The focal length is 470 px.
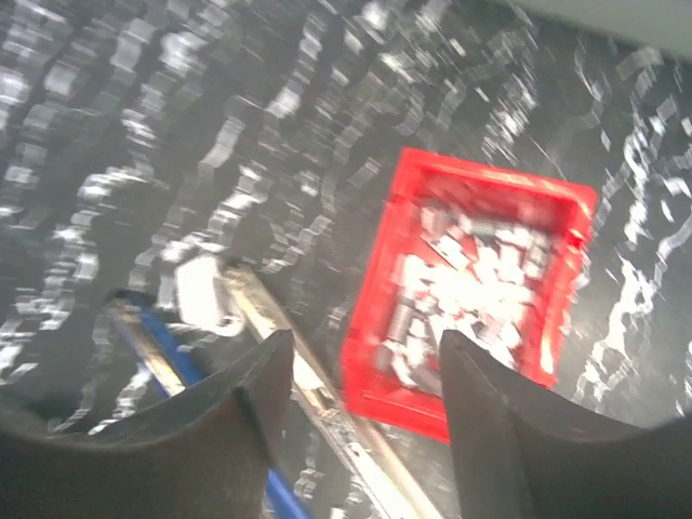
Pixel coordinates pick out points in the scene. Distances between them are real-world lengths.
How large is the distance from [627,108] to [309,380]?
0.32 m

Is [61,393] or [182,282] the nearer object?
[182,282]

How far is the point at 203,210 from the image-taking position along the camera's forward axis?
41.7cm

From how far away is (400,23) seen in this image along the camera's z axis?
405mm

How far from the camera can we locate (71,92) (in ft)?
1.55

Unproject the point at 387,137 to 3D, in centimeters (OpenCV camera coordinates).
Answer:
(3.5, -10.1, 39.0)

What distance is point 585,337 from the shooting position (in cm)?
32.9

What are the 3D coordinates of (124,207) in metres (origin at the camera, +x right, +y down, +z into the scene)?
(-0.200, -0.048, 0.437)

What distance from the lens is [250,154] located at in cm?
41.6

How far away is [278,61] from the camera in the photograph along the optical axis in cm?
42.6

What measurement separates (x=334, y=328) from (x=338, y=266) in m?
0.05

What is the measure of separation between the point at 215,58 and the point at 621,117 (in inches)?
13.91

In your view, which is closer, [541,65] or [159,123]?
[541,65]

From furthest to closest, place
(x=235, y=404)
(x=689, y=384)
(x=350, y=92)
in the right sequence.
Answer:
(x=350, y=92)
(x=689, y=384)
(x=235, y=404)

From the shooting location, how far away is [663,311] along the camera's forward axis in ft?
1.05

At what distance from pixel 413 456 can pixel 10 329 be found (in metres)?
0.38

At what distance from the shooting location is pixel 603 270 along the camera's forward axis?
1.094 ft

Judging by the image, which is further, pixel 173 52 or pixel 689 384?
pixel 173 52

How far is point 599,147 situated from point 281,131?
260 millimetres

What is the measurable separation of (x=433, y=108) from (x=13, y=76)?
16.86 inches

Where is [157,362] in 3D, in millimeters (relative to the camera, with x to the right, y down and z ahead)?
(-151, 83, 383)

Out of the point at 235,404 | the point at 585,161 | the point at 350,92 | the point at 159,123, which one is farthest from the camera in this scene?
the point at 159,123

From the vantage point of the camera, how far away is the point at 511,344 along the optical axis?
33.8cm
